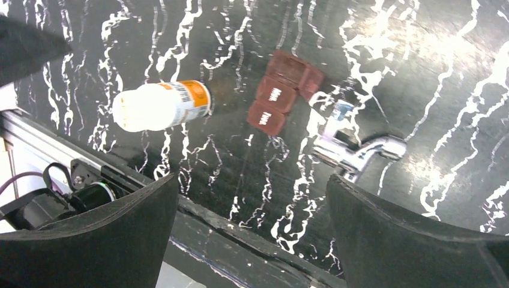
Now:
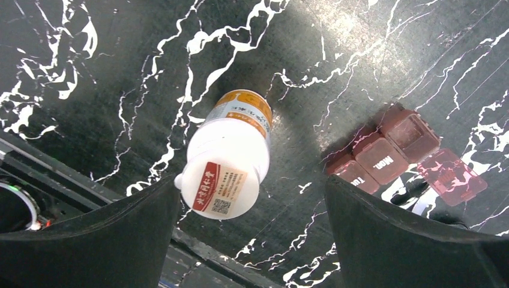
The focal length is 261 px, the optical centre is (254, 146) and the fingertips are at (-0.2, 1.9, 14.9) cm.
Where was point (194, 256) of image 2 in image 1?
[207, 225]
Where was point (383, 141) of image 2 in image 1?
[267, 78]
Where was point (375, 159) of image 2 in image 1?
[267, 94]
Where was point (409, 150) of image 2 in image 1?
[288, 78]
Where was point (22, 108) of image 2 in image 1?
[102, 134]
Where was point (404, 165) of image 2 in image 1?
[290, 91]
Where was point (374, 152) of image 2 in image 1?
[265, 88]
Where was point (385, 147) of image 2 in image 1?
[270, 82]
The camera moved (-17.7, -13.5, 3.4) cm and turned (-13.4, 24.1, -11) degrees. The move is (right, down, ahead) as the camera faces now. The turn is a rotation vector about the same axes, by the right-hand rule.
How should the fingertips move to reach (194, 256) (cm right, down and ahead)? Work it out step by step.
Match in image 1: (207, 225)
Lens distortion: small
With the camera's turn undone = (207, 225) rotated by (13.4, -24.1, 11) degrees = (70, 147)
Disparity in x = 70 - 194 = -124 px
Pixels from centre = 70 - 254 = -184 px
Depth = (focal length × move right - pixels from centre × move ahead) / disparity = (261 × (-17.7) - (-184) × 3.4) / (-124) = (-4619.7 - (-625.6)) / (-124) = -3994.1 / (-124) = 32.2 cm
Right of the camera ≈ -7.5 cm
Down from the camera ≈ 13.7 cm
From the fingertips = (right, down, depth) - fingertips = (-7.5, 13.7, 32.2) - (-0.2, 1.9, 14.9) = (-7.3, 11.8, 17.3) cm
Is that point where the fingertips would close? no
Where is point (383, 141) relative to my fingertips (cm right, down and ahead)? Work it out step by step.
Match in image 1: (267, 78)
Lens distortion: small
With the camera's turn undone = (267, 78) rotated by (13.4, -24.1, 11) degrees = (170, -7)
Disparity in x = 170 - 383 = -213 px
Pixels from centre = 170 - 254 = -84 px
Depth = (focal length × move right - pixels from centre × move ahead) / disparity = (261 × (-17.7) - (-84) × 3.4) / (-213) = (-4619.7 - (-285.6)) / (-213) = -4334.1 / (-213) = 20.3 cm
Right of the camera = (x - centre x) × depth / focal length = (383 - 254) × 20.3 / 261 = 10.0 cm
Down from the camera = (y - centre y) × depth / focal length = (141 - 146) × 20.3 / 261 = -0.4 cm
From the fingertips = (right, down, depth) - fingertips = (10.0, -0.4, 20.3) - (-0.2, 1.9, 14.9) = (10.2, -2.3, 5.4) cm
Is that point where the fingertips would close? no
